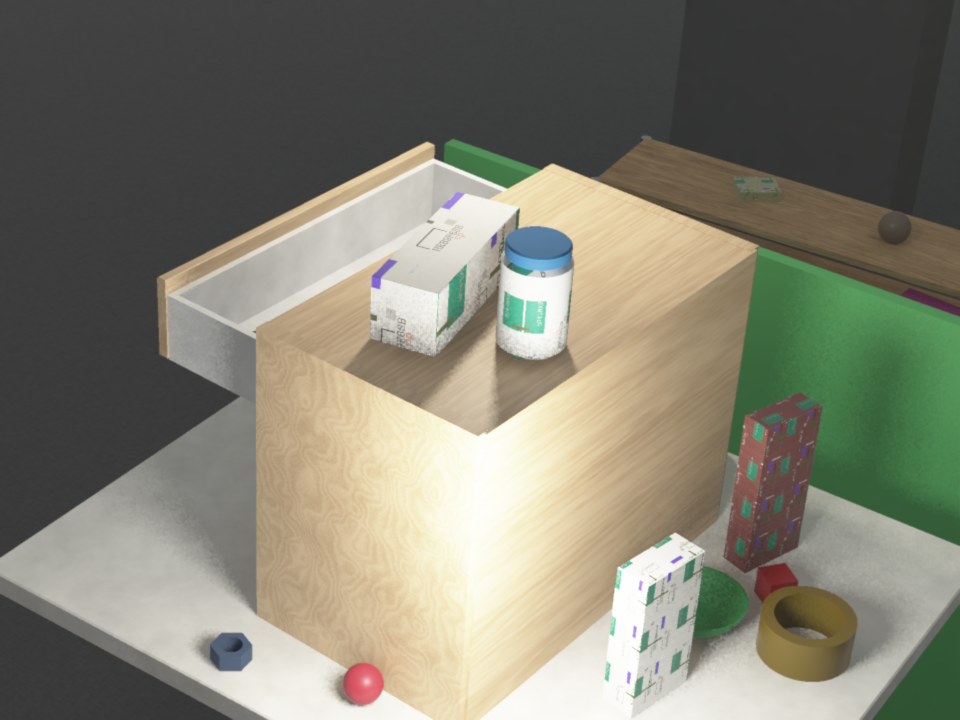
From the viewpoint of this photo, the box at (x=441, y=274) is 193 centimetres away.
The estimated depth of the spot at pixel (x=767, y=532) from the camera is 226 centimetres.
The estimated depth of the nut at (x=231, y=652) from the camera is 208 centimetres.
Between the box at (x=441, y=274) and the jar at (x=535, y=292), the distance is 10 centimetres.
